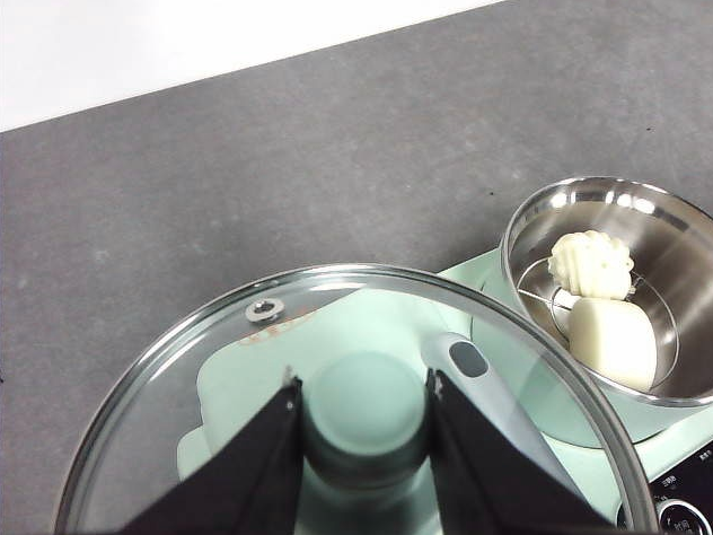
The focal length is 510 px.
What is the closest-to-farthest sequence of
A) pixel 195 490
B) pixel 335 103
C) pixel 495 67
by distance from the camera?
pixel 195 490
pixel 335 103
pixel 495 67

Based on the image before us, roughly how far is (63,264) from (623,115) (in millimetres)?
600

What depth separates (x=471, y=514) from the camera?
0.278 ft

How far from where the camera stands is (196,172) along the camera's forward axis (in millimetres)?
515

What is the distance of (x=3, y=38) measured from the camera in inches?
18.77

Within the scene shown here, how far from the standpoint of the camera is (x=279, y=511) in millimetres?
96

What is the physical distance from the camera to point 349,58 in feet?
2.047

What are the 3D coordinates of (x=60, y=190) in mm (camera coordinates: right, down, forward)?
(-281, -73, 495)

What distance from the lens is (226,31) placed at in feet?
1.864

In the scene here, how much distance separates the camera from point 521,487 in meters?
0.075

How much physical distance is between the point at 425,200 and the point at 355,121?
0.426ft

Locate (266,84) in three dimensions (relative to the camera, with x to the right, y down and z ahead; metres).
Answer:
(-0.103, -0.211, 0.594)

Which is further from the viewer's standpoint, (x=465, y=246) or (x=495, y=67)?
(x=495, y=67)

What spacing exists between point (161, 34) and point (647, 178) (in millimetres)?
528

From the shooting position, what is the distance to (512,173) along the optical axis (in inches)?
20.88

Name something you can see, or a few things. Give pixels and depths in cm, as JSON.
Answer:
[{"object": "ridged bun", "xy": [591, 264], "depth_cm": 34.4}, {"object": "smooth bun", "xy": [612, 340], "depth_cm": 30.0}]

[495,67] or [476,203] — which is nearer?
[476,203]

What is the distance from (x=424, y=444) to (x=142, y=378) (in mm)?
95
